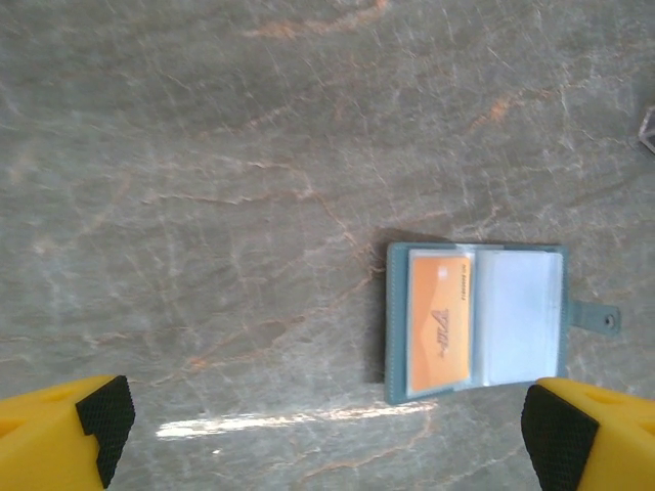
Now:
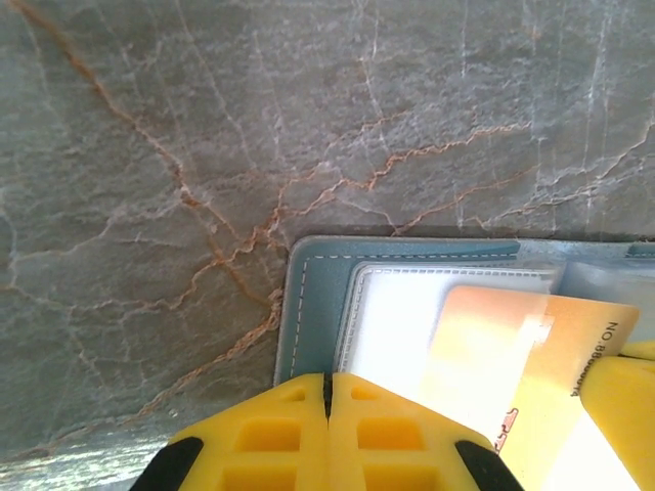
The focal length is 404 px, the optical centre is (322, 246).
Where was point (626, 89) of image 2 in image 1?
[479, 198]
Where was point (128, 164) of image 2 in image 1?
[332, 227]
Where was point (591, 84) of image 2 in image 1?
[464, 198]
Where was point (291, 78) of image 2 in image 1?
[370, 204]
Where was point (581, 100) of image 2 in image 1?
[462, 203]
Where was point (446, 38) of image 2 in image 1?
[411, 190]
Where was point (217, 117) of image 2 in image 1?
[353, 214]
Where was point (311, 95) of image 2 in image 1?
[376, 208]
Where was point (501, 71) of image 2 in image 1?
[431, 196]
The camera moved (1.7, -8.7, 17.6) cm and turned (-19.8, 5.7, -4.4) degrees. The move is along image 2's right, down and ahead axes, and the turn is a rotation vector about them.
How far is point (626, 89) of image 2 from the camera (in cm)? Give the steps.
Same point in image 1: (479, 198)
Lens distortion: small
With the camera's turn undone = (479, 198) rotated by (19.8, -5.7, 4.4) degrees = (456, 61)
Shift in x = 456 - 626 = -170 px
Pixels from centre = 456 - 322 = 134 px
Depth = (focal length * move right - pixels from centre * move ahead) / shift = (404 * 1.7 - 134 * 17.6) / (-170) = (686.8 - 2358.4) / (-170) = -1671.6 / (-170) = 9.8 cm
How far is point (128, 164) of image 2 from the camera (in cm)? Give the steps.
Same point in image 1: (332, 227)
Lens distortion: small
With the camera's turn undone = (332, 227) rotated by (19.8, -5.7, 4.4) degrees = (298, 78)
Shift in x = 298 - 128 = 170 px
Pixels from centre = 298 - 322 = -24 px
Depth = (focal length * move right - pixels from centre * move ahead) / shift = (404 * 1.7 - (-24) * 17.6) / 170 = (686.8 - (-422.4)) / 170 = 1109.2 / 170 = 6.5 cm
